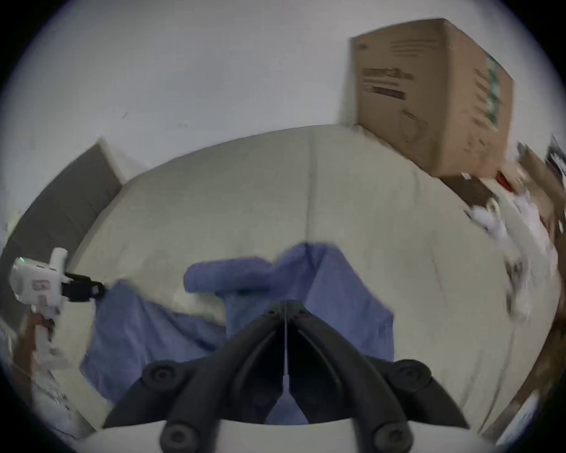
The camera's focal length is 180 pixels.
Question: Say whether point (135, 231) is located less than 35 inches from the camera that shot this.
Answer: Yes.

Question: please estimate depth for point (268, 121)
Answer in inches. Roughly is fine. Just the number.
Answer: 31

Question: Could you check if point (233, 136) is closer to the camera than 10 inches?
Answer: No.

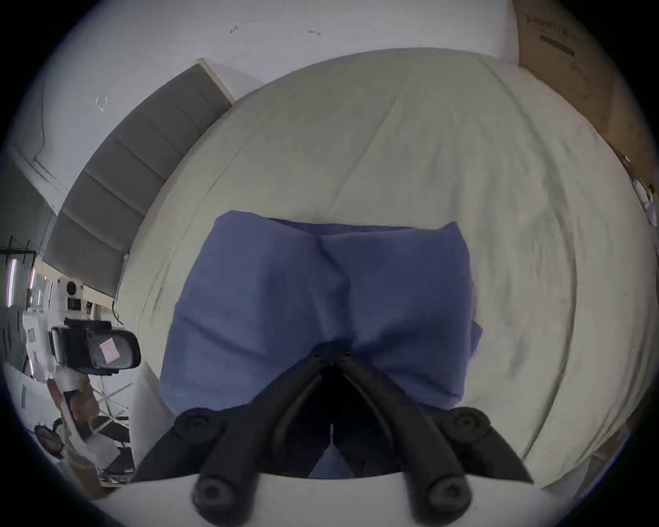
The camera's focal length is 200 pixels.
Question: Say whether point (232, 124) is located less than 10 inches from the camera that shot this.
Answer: No.

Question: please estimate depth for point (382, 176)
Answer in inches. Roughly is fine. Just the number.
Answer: 7

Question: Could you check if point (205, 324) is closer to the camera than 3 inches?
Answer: No.

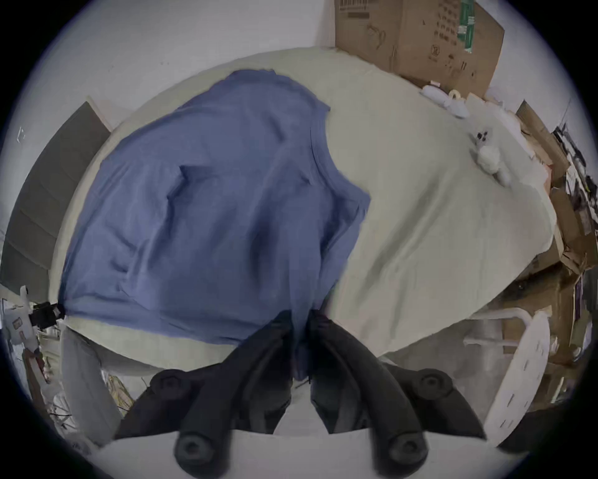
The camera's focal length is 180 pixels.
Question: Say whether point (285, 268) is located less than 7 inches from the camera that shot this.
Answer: Yes.

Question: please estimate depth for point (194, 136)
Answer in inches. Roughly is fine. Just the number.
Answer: 9

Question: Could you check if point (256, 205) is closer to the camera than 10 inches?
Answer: Yes.

